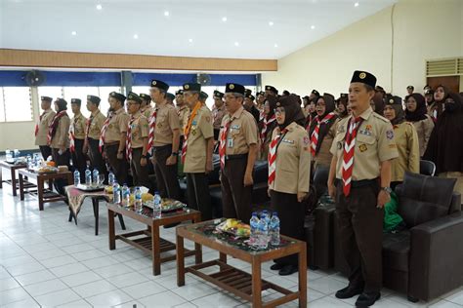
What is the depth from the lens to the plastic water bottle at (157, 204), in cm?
412.9
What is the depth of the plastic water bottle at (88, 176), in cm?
573.2
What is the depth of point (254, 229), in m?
3.094
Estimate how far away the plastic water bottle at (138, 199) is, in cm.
435.2
